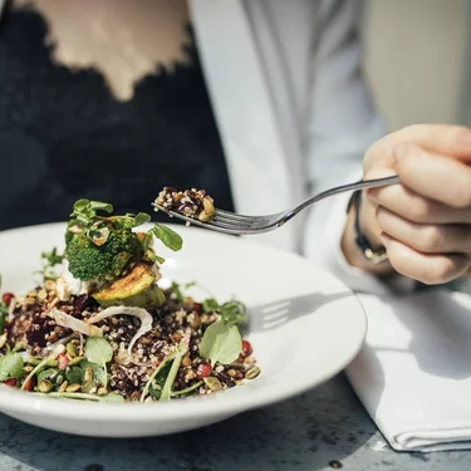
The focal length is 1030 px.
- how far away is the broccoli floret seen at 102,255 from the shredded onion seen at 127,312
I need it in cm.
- 3.4 centimeters
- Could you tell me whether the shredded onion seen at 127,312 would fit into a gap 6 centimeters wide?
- Yes
